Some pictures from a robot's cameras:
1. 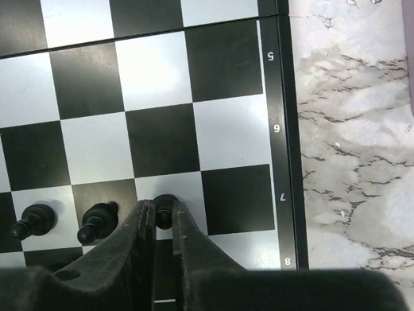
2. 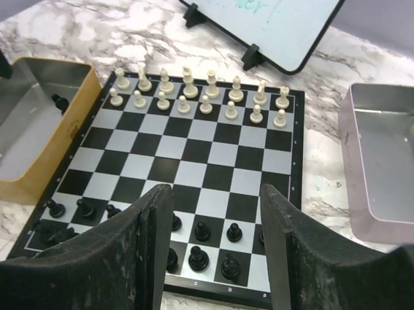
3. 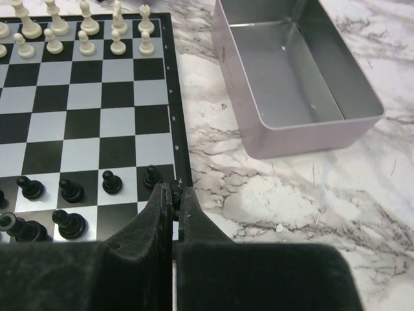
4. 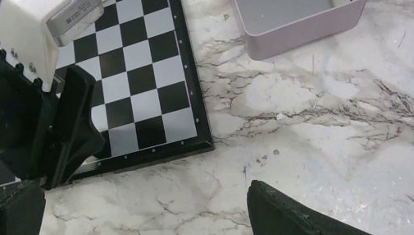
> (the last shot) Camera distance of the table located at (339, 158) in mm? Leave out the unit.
352
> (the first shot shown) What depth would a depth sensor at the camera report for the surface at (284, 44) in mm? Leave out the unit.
155
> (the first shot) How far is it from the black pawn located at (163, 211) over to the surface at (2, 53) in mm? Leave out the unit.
106
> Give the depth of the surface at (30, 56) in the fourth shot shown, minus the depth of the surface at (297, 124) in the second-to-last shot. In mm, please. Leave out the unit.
-83
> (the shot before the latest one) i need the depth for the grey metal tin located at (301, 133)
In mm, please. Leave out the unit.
240
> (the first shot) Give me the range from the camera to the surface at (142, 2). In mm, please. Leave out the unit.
152
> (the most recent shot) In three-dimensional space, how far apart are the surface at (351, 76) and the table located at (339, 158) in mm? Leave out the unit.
83
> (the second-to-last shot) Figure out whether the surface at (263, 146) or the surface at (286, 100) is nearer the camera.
surface at (263, 146)
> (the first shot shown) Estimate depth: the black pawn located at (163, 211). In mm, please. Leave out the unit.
156
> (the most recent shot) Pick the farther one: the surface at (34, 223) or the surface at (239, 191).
surface at (239, 191)
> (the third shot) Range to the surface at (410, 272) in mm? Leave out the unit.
237
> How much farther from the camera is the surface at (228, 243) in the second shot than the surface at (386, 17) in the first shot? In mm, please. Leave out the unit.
144
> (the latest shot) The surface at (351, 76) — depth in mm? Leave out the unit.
375
